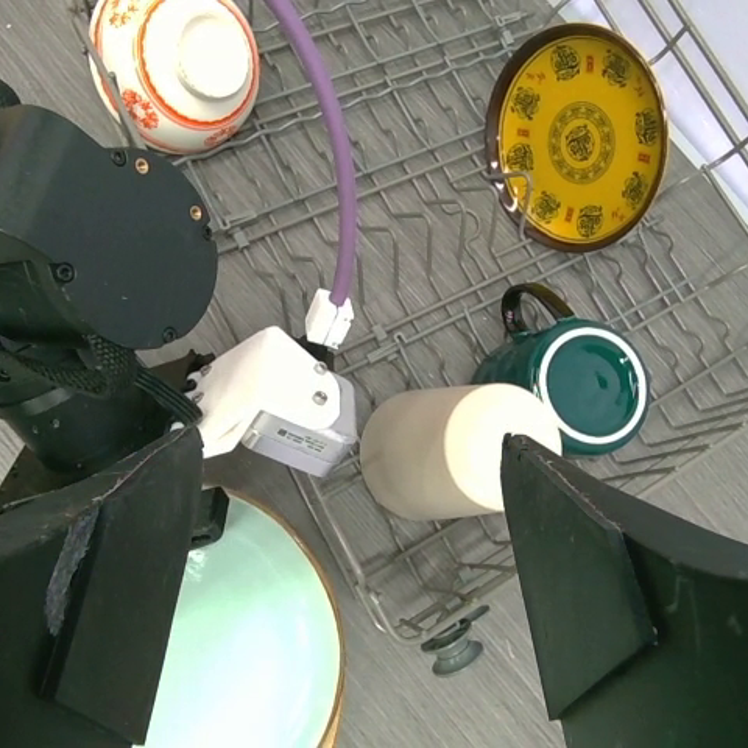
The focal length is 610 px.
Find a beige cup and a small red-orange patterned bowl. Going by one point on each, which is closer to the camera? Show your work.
Beige cup: at (429, 451), depth: about 29.6 cm
Small red-orange patterned bowl: at (179, 58), depth: about 36.2 cm
Depths: 29.6 < 36.2
Closer to the camera: beige cup
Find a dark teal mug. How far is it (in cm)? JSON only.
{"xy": [578, 365], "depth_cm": 35.6}
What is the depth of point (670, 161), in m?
0.535
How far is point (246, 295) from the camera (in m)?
0.426
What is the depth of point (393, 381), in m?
0.431
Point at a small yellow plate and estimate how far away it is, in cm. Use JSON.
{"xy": [574, 116], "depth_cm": 42.1}
